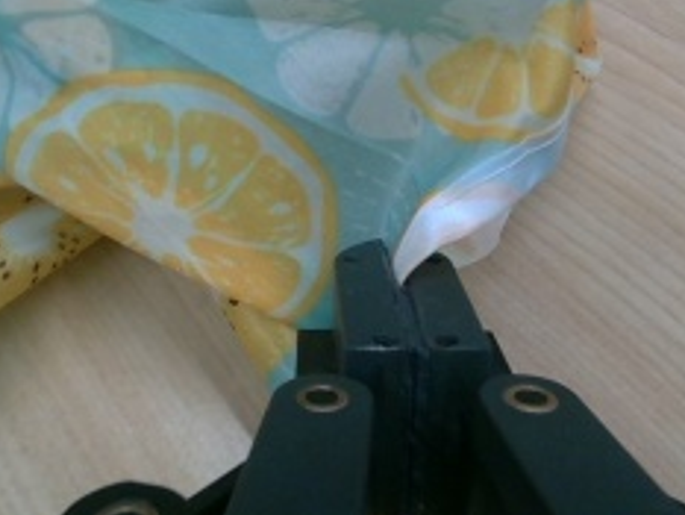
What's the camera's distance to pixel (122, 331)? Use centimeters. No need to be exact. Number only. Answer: 14
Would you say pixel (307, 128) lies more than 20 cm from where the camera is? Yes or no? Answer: no
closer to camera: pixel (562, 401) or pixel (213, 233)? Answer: pixel (562, 401)
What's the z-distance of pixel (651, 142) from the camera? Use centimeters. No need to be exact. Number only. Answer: 17
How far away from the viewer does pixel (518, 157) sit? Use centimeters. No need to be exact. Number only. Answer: 13
